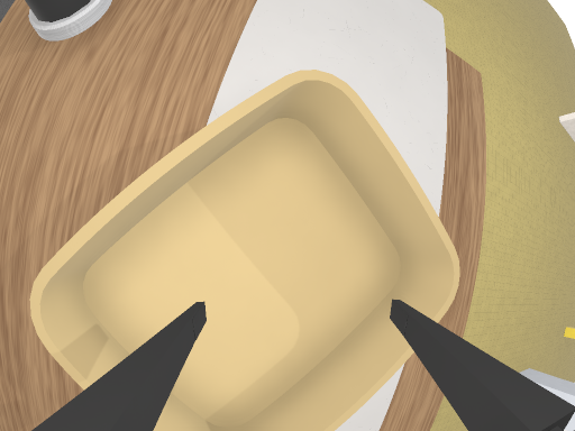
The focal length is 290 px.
By my estimate, the bin at (261, 264) is 21.8cm from the camera.
The estimated distance from the spot at (564, 296) to the bin at (261, 264) is 279.1cm.
The estimated depth of the spot at (87, 130) from the camera is 18.6cm.
The spot at (496, 133) is more remote from the camera than the spot at (254, 286) by 102.2cm.
